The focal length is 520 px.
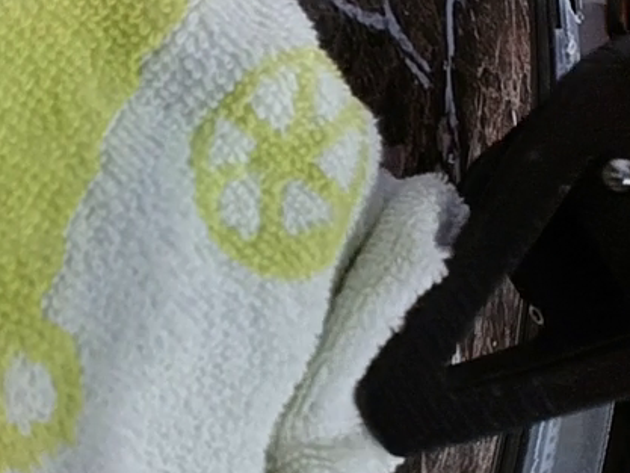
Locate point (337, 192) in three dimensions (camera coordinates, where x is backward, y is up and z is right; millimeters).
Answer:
(-81, 7, 4)

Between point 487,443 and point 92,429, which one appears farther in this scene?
point 487,443

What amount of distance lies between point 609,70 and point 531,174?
1.07 inches

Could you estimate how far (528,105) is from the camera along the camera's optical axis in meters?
0.24

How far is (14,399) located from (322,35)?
0.318 ft

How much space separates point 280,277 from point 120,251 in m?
0.03

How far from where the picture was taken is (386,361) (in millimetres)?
91

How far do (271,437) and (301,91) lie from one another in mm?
58

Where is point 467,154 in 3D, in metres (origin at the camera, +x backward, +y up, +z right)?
(-0.177, 0.029, 0.054)

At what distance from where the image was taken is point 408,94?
0.14 meters

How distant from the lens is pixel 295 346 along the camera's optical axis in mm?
87

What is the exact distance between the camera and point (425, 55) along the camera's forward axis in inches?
6.04

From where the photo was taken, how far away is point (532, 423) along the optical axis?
86 mm

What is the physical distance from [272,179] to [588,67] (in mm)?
64

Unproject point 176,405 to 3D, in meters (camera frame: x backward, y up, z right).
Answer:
(-0.078, -0.027, -0.022)

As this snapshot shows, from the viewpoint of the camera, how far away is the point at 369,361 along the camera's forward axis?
0.09 m

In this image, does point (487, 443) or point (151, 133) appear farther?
point (487, 443)

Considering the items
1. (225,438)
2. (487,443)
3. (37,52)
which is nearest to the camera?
(37,52)

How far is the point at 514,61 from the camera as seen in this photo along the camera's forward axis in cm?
22.9

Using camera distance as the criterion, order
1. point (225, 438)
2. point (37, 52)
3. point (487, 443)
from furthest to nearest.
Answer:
point (487, 443) > point (225, 438) > point (37, 52)

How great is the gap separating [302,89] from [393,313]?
0.04 meters

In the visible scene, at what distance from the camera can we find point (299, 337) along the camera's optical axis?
87 mm

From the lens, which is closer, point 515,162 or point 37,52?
point 37,52
